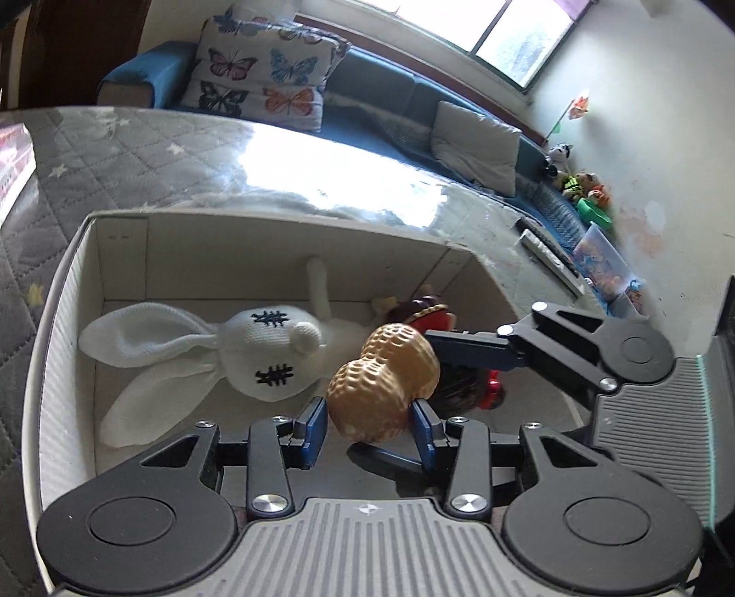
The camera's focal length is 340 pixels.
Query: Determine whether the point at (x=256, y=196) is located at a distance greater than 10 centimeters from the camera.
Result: Yes.
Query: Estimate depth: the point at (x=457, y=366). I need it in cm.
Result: 20.2
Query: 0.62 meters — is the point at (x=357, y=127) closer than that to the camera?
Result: No.
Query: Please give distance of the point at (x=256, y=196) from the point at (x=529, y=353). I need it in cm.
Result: 27.4
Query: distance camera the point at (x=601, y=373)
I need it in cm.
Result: 12.8
